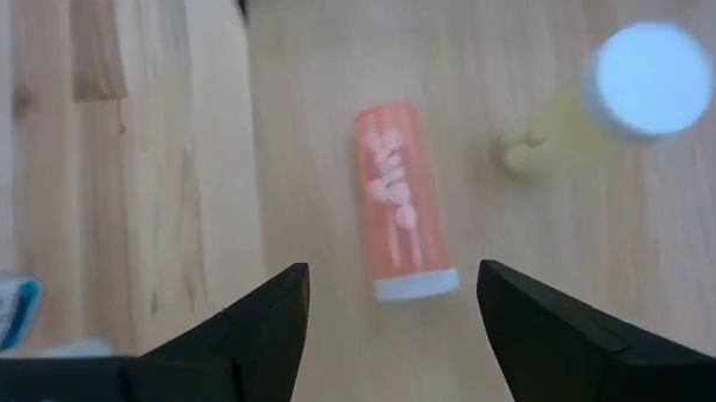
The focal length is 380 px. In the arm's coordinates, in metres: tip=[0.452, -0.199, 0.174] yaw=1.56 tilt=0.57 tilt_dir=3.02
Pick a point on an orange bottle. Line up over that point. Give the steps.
Orange bottle: at (402, 217)
Going straight down, the gripper lands at: (385, 281)
Gap right in the picture ≈ 0.007 m
Gap up in the picture ≈ 0.023 m
Picture right, in the arm's axes = (cos(yaw), sin(yaw)) = (cos(1.56), sin(1.56)) = (0.011, 1.000)
Picture up, in the arm's axes = (-sin(yaw), cos(yaw)) = (-1.000, 0.011)
Move = gap right × picture right + gap up × picture up = 0.007 × (0.011, 1.000) + 0.023 × (-1.000, 0.011) = (-0.023, 0.007) m
Target = tip + move = (0.452, -0.199) + (-0.023, 0.007) = (0.429, -0.192) m
Length of the move = √((-0.023)² + 0.007²) = 0.024 m
Lined up to begin with (within 0.02 m)? 0.024 ≥ 0.02, so no
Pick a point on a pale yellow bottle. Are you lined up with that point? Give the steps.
Pale yellow bottle: at (619, 99)
Going straight down, the gripper lands at: (385, 281)
Gap right in the picture ≈ 0.045 m
Gap up in the picture ≈ 0.038 m
Picture right, in the arm's axes = (cos(yaw), sin(yaw)) = (cos(1.56), sin(1.56)) = (0.011, 1.000)
Picture up, in the arm's axes = (-sin(yaw), cos(yaw)) = (-1.000, 0.011)
Move = gap right × picture right + gap up × picture up = 0.045 × (0.011, 1.000) + 0.038 × (-1.000, 0.011) = (-0.038, 0.045) m
Target = tip + move = (0.452, -0.199) + (-0.038, 0.045) = (0.414, -0.154) m
Length of the move = √((-0.038)² + 0.045²) = 0.059 m
Lined up (within 0.02 m)? 0.059 ≥ 0.02, so no
